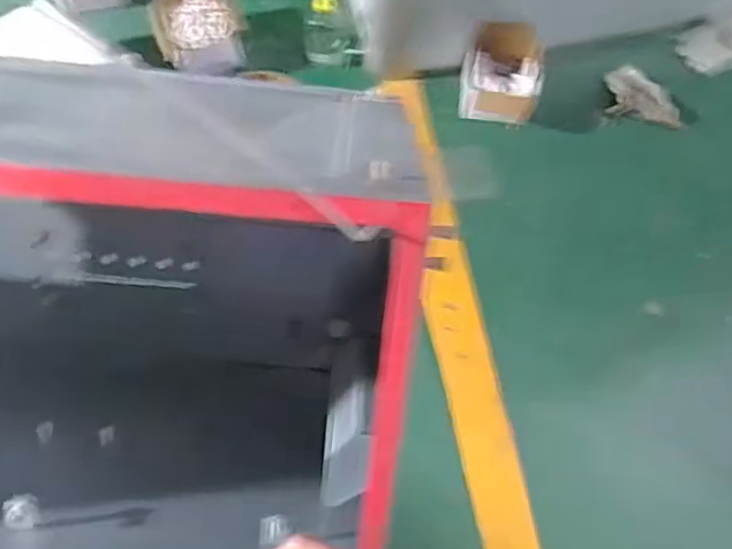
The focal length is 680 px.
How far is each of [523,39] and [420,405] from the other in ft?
2.56

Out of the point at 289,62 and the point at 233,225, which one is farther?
the point at 289,62

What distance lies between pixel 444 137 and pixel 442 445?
0.66 meters

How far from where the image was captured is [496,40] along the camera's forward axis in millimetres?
1438

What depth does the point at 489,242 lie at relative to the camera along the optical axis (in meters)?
1.38

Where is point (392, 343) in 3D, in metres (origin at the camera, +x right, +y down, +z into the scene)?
(0.015, 0.038, 0.377)

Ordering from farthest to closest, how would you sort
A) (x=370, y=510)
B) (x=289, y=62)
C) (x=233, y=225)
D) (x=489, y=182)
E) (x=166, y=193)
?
(x=289, y=62)
(x=489, y=182)
(x=233, y=225)
(x=370, y=510)
(x=166, y=193)

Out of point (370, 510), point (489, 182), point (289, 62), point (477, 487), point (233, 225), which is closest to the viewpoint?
point (370, 510)

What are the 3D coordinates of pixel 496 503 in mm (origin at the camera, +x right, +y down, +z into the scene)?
(240, 422, 1243)

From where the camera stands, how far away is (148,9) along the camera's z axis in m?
1.42

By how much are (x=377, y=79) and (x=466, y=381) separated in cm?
67.3

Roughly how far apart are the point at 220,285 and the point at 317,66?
951 millimetres

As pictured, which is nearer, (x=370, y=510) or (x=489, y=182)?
(x=370, y=510)

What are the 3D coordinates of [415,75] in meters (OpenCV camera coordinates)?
(0.106, -0.424, 1.460)

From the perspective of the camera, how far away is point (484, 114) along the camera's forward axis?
1396 millimetres

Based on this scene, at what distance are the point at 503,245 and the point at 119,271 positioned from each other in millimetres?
842

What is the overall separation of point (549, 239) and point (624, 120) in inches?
15.23

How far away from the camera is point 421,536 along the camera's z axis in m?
1.26

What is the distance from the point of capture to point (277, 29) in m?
1.58

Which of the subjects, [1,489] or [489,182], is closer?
[1,489]

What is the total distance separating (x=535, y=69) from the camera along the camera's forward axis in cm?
141.5

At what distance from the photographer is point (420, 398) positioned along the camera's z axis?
1.31 meters

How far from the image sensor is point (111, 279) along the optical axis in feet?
2.30
